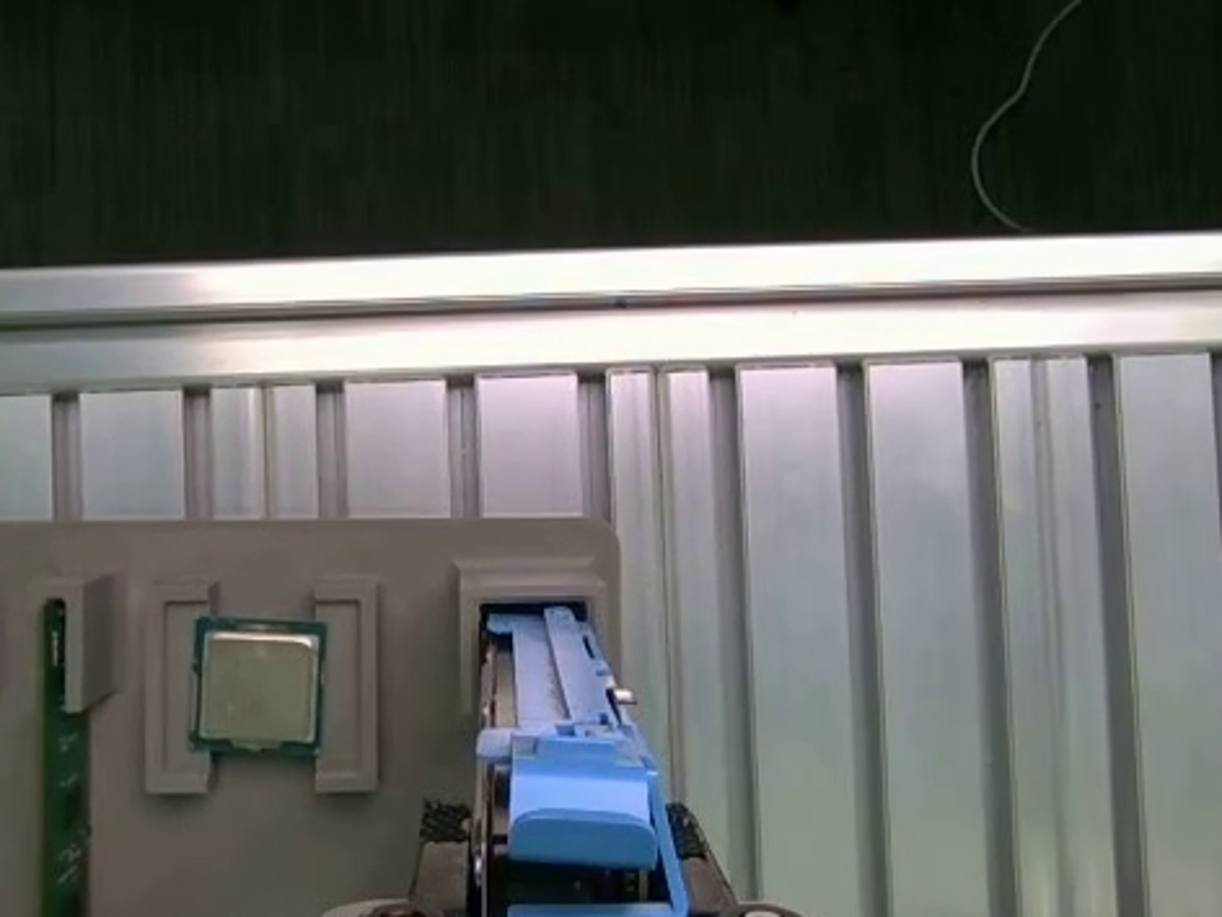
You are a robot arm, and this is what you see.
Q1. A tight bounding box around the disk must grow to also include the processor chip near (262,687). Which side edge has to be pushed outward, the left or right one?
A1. left

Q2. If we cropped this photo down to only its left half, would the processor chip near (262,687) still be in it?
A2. yes

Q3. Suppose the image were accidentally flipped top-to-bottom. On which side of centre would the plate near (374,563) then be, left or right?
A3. left

